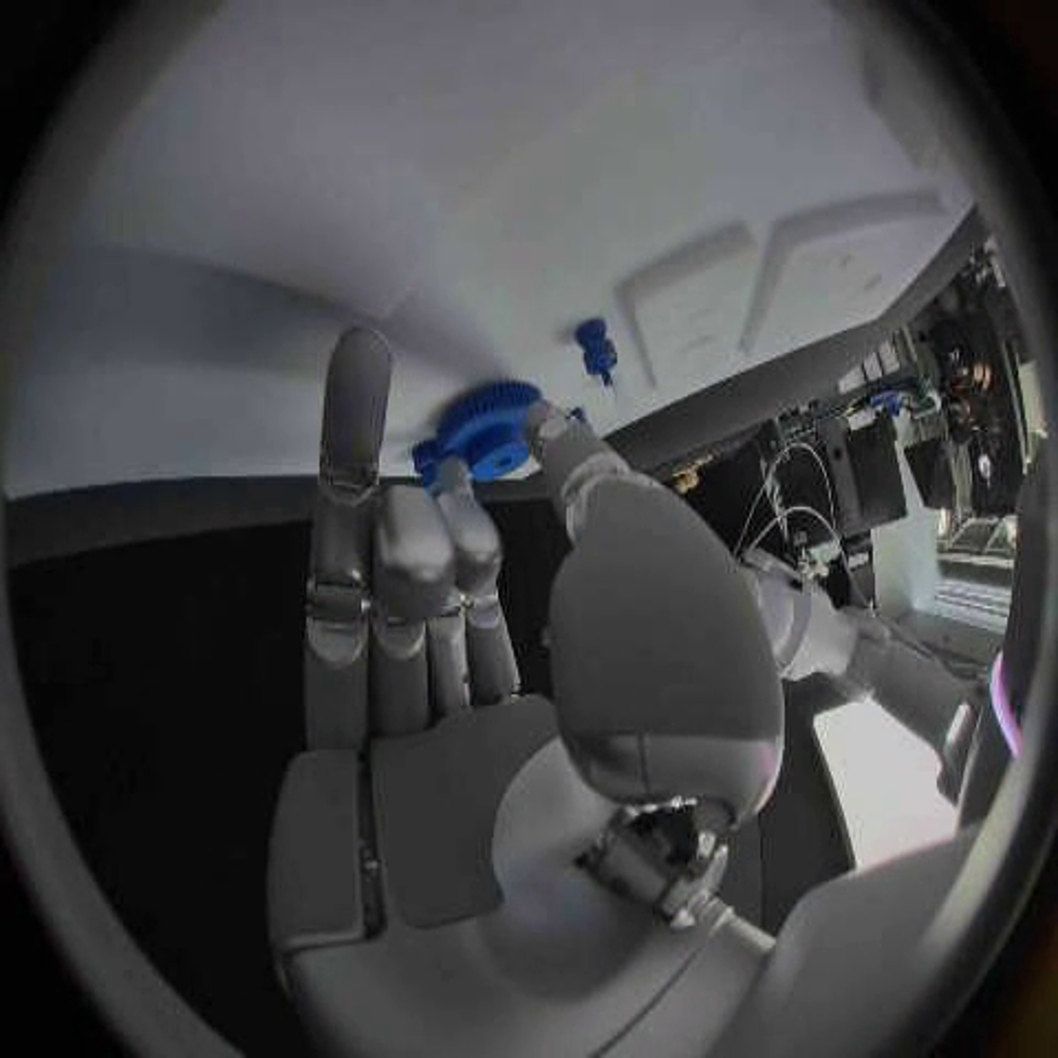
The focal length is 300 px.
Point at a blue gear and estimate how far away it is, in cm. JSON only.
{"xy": [483, 428], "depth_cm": 14.0}
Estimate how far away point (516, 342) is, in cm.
10.6
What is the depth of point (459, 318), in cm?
8.5
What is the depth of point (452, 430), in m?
0.13
